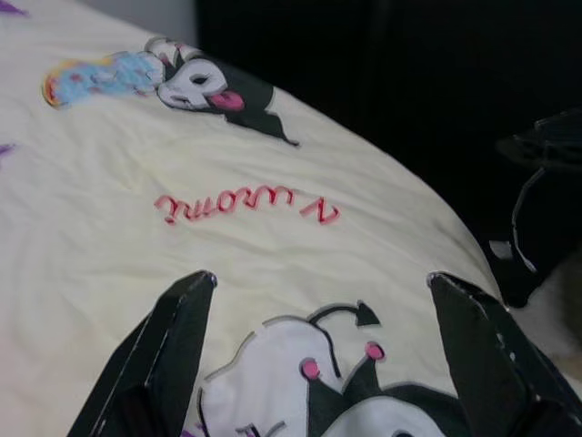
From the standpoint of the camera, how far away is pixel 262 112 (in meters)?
0.462

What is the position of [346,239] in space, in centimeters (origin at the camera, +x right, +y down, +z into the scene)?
(4.6, 2.0, 31.2)

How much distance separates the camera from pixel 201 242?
0.945 ft

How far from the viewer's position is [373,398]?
202 millimetres

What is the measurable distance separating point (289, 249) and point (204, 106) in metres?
0.249

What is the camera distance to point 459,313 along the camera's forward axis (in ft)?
0.306

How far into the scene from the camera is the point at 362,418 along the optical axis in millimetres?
192

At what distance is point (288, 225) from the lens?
0.314m

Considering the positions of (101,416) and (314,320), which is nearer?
(101,416)

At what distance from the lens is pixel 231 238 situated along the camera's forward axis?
294 millimetres

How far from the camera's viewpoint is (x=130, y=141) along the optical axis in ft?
1.300

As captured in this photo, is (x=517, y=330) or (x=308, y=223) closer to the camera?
(x=517, y=330)

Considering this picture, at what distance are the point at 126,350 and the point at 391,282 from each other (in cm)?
23.2

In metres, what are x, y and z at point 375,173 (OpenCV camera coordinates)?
(0.090, -0.046, 0.402)

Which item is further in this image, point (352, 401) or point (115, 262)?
point (115, 262)

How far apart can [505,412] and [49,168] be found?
0.409 meters

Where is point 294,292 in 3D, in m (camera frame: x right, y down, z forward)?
(0.001, 0.054, 0.259)

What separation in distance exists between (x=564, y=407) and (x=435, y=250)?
0.277 metres

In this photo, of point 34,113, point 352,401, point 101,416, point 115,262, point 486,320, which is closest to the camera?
point 101,416

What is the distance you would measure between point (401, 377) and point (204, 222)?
18.5 cm

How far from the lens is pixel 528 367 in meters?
0.071

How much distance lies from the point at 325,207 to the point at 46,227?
0.232m

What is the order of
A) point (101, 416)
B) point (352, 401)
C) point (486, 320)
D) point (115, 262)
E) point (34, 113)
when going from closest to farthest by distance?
point (101, 416), point (486, 320), point (352, 401), point (115, 262), point (34, 113)
